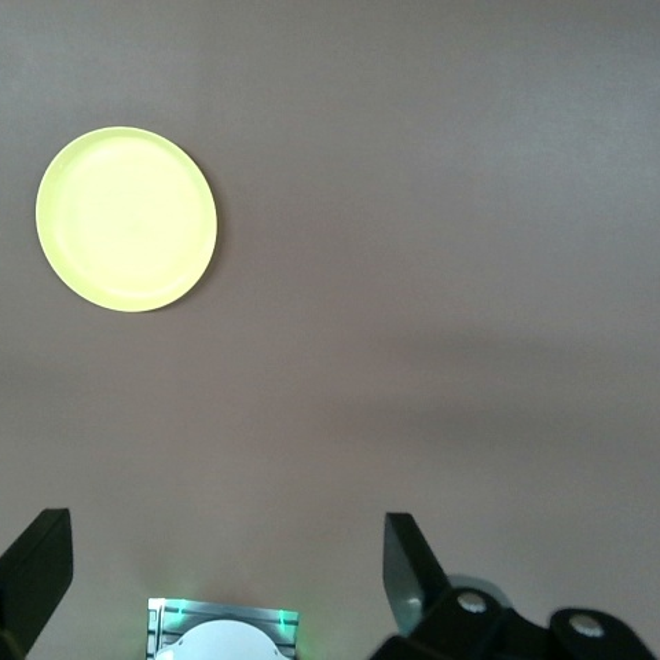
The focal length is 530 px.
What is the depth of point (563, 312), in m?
0.573
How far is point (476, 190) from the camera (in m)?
0.541
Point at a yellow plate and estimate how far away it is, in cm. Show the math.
Pixel: (125, 212)
Opposite edges: (126, 128), (126, 310)
Size in pixels = 310 - 128 = 182 px
Real size ≈ 18.5 cm
Depth = focal length × real size / size in pixels = 530 × 18.5 / 182 = 53.9 cm
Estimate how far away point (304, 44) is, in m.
0.509
